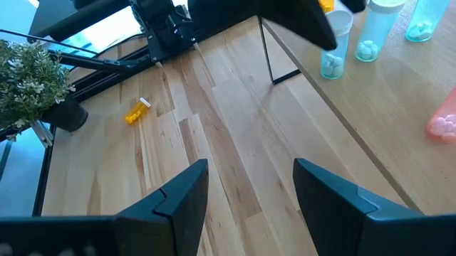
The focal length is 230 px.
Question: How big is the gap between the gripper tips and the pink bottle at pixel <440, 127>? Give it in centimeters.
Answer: 16.2 cm

